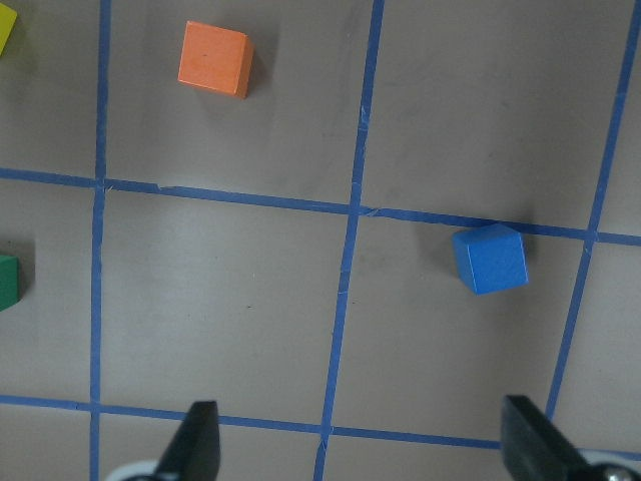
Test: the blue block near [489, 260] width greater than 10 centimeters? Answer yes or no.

No

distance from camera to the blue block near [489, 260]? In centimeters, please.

Around 41.4 centimeters

